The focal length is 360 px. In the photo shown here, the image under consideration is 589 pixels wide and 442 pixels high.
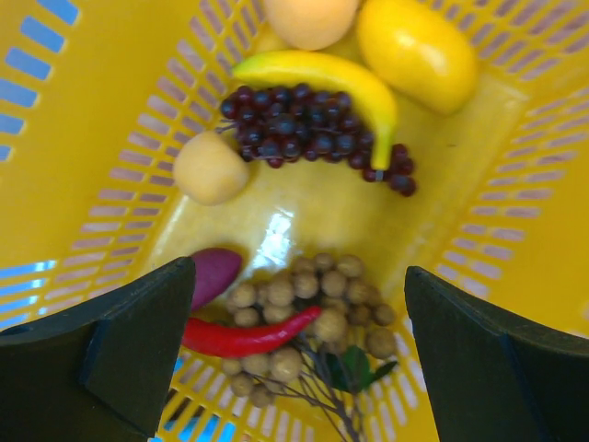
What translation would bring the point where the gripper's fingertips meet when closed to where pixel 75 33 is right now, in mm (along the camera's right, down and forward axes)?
(-116, -117, 35)

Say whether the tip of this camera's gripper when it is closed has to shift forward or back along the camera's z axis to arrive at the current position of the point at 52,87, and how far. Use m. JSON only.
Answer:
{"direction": "forward", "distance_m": 0.039}

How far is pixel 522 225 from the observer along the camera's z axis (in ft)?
0.811

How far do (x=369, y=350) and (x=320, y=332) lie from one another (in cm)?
5.7

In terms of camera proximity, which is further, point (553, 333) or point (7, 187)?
point (7, 187)

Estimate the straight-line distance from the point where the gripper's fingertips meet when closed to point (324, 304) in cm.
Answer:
16.7

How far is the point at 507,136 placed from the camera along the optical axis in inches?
13.06

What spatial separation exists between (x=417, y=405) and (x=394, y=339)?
0.072 m

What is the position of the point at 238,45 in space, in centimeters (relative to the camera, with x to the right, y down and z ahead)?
(-5.6, -16.2, 32.4)

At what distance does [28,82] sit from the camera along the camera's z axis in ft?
0.577

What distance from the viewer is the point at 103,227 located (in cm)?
28.7

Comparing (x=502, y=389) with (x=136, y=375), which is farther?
(x=136, y=375)

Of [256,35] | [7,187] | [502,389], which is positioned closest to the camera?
[502,389]

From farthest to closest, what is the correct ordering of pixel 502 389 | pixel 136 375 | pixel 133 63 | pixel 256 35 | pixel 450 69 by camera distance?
pixel 256 35
pixel 450 69
pixel 133 63
pixel 136 375
pixel 502 389

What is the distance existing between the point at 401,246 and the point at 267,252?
0.434ft

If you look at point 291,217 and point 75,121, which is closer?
point 75,121

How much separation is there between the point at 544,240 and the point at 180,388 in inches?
11.83

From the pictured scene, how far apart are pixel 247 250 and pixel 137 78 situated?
18.3cm

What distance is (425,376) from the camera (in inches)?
4.76

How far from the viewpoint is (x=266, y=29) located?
341 millimetres

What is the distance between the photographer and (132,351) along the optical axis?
94 millimetres

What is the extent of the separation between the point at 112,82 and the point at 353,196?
0.222 m

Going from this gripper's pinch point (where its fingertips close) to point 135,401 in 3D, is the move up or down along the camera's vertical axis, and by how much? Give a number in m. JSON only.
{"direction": "down", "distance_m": 0.030}

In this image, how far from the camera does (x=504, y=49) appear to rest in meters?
0.299

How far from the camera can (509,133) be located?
332 mm

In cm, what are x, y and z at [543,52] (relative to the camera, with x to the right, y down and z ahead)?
(19.4, -13.6, 28.3)

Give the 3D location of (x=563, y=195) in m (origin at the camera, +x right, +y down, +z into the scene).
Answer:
(0.165, -0.018, 0.222)
